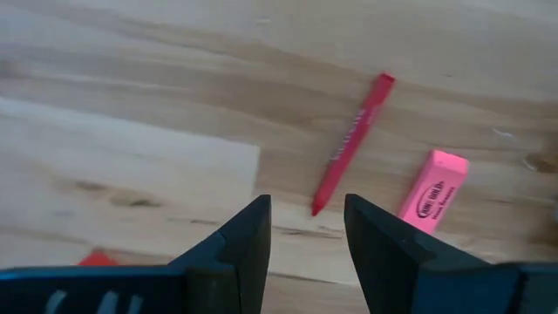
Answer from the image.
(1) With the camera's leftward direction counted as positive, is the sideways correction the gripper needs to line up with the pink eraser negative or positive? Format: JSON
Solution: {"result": "negative"}
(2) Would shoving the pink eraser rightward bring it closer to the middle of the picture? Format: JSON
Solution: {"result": "no"}
